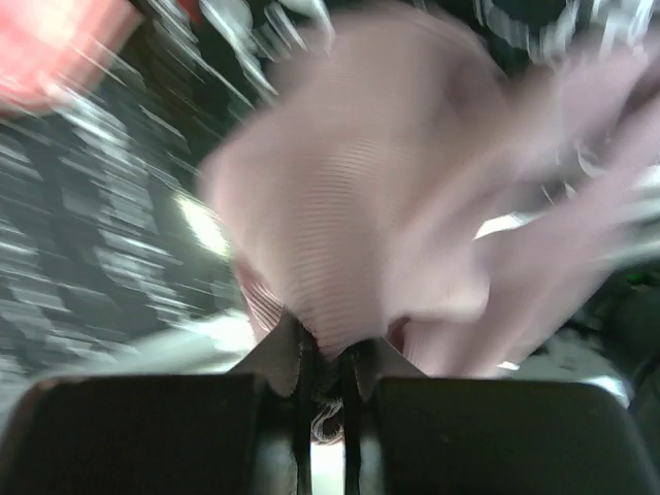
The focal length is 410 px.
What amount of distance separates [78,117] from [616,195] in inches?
14.69

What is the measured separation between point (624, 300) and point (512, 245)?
71 mm

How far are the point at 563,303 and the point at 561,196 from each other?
7.0cm

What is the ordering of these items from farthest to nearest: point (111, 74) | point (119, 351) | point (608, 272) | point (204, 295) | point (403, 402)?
1. point (119, 351)
2. point (204, 295)
3. point (111, 74)
4. point (608, 272)
5. point (403, 402)

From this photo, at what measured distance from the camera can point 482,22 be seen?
0.723ft

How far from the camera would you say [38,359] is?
42.0cm

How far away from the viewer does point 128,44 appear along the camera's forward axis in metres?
0.273

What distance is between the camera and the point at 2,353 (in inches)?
16.97

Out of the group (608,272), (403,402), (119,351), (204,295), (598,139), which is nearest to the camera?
(403,402)

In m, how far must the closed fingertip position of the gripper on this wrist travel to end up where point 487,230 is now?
0.151

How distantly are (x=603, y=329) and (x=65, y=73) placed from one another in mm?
395

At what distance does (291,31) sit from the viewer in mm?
245

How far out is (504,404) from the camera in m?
0.033

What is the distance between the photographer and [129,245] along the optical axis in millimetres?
336

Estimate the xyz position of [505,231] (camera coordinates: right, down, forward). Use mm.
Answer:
(110, -13, 257)

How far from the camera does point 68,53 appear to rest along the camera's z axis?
0.268 meters

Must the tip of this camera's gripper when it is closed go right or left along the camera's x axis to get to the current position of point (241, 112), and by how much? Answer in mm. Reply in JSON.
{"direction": "left", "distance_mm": 60}

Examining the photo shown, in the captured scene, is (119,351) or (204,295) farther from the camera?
(119,351)

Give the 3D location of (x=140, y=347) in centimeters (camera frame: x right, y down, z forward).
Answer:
(-18.2, 8.9, 37.7)

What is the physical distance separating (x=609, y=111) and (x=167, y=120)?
11.05 inches

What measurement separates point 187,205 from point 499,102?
0.227 metres

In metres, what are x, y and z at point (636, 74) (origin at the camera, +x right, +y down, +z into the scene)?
(0.161, -0.094, 0.212)

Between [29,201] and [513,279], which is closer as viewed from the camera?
[513,279]

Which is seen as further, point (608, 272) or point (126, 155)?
point (126, 155)

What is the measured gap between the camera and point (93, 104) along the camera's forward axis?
0.296 metres

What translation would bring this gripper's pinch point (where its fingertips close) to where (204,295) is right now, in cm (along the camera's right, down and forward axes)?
(-10.6, 1.7, 18.7)

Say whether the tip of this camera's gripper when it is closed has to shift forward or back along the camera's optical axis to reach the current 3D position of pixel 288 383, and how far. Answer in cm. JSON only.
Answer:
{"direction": "back", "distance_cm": 7.7}
